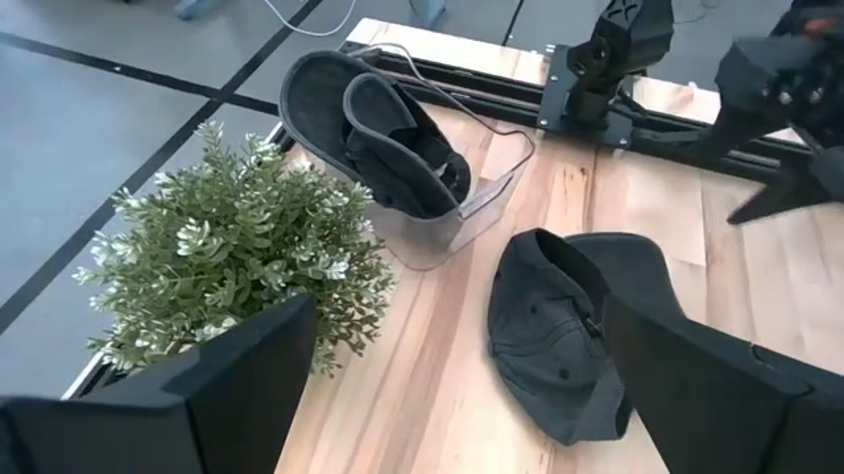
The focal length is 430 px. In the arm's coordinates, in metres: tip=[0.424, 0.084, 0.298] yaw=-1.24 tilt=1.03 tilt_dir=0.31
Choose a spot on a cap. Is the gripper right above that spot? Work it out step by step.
Cap: at (541, 329)
Going straight down, the gripper lands: below the image
Gap right in the image ≈ 0.111 m
Gap up in the image ≈ 0.142 m
Image right, in the arm's axes = (cos(yaw), sin(yaw)) = (cos(-1.24), sin(-1.24)) = (0.325, -0.946)
Image up, in the arm's axes = (-sin(yaw), cos(yaw)) = (0.946, 0.325)
Move = gap right · image right + gap up · image up = 0.111 · (0.325, -0.946) + 0.142 · (0.946, 0.325) = (0.170, -0.059) m
Target = tip + move = (0.424, 0.084) + (0.170, -0.059) = (0.594, 0.025) m
Distance to move = √(0.170² + (-0.059)²) = 0.180 m
Lined up (within 0.02 m)? 0.180 ≥ 0.02, so no
